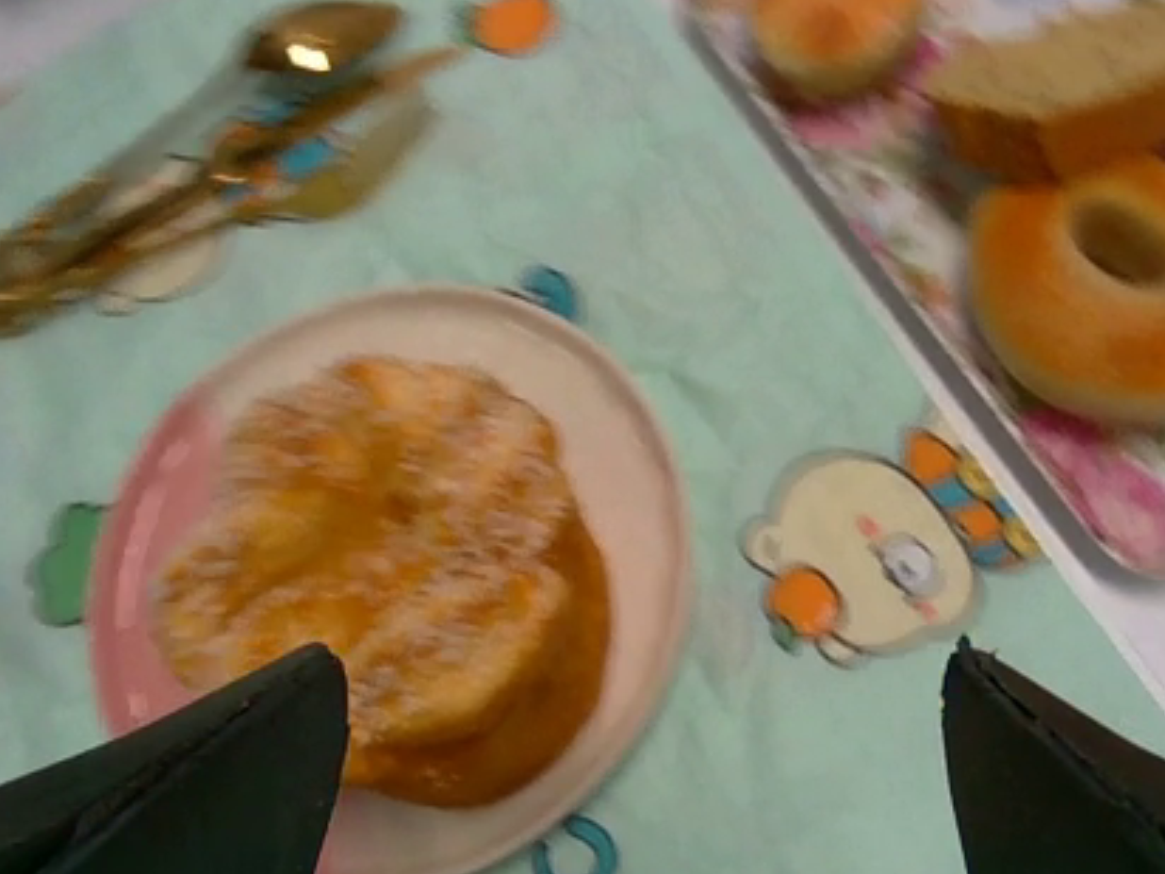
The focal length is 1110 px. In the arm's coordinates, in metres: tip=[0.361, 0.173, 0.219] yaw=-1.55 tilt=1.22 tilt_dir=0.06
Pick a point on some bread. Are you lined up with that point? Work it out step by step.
Bread: pixel (1070, 97)
Going straight down, the gripper lands at: (747, 821)
Offset right in the image ≈ 0.103 m
Offset up in the image ≈ 0.202 m
Image right, in the arm's axes = (cos(yaw), sin(yaw)) = (cos(-1.55), sin(-1.55)) = (0.021, -1.000)
Image up, in the arm's axes = (-sin(yaw), cos(yaw)) = (1.000, 0.021)
Move = offset right × image right + offset up × image up = 0.103 × (0.021, -1.000) + 0.202 × (1.000, 0.021) = (0.204, -0.099) m
Target = tip + move = (0.361, 0.173) + (0.204, -0.099) = (0.565, 0.074) m
Length of the move = √(0.204² + (-0.099)²) = 0.227 m
Lined up (within 0.02 m)? 0.227 ≥ 0.02, so no
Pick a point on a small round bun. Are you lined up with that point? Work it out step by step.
Small round bun: pixel (1121, 281)
Going straight down, the gripper lands at: (747, 821)
Offset right in the image ≈ 0.117 m
Offset up in the image ≈ 0.154 m
Image right, in the arm's axes = (cos(yaw), sin(yaw)) = (cos(-1.55), sin(-1.55)) = (0.021, -1.000)
Image up, in the arm's axes = (-sin(yaw), cos(yaw)) = (1.000, 0.021)
Move = offset right × image right + offset up × image up = 0.117 × (0.021, -1.000) + 0.154 × (1.000, 0.021) = (0.156, -0.114) m
Target = tip + move = (0.361, 0.173) + (0.156, -0.114) = (0.517, 0.059) m
Length of the move = √(0.156² + (-0.114)²) = 0.193 m
Lined up (within 0.02 m)? 0.193 ≥ 0.02, so no
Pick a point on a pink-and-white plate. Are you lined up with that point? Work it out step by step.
Pink-and-white plate: pixel (391, 847)
Going straight down, the gripper lands at: (747, 821)
Offset right in the image ≈ -0.111 m
Offset up in the image ≈ -0.008 m
Image right, in the arm's axes = (cos(yaw), sin(yaw)) = (cos(-1.55), sin(-1.55)) = (0.021, -1.000)
Image up, in the arm's axes = (-sin(yaw), cos(yaw)) = (1.000, 0.021)
Move = offset right × image right + offset up × image up = -0.111 × (0.021, -1.000) + (-0.008) × (1.000, 0.021) = (-0.010, 0.111) m
Target = tip + move = (0.361, 0.173) + (-0.010, 0.111) = (0.351, 0.284) m
Length of the move = √((-0.010)² + 0.111²) = 0.111 m
Lined up (within 0.02 m)? 0.111 ≥ 0.02, so no
